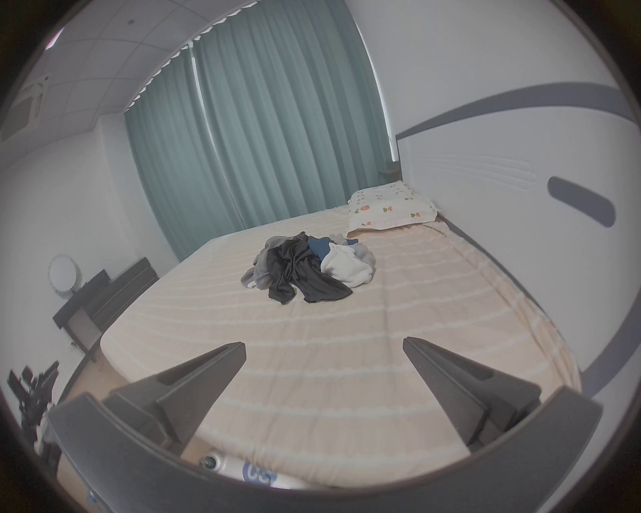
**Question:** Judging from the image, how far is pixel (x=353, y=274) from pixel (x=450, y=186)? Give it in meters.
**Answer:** approx. 0.520m

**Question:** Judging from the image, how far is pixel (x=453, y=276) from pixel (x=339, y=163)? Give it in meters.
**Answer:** approx. 1.438m

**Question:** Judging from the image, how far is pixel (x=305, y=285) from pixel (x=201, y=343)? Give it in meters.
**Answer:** approx. 0.385m

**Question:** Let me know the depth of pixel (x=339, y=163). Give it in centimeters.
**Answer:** approx. 148.9cm

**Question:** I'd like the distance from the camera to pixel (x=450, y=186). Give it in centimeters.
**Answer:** approx. 53.6cm

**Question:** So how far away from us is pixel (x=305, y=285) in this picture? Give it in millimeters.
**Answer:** approx. 546mm

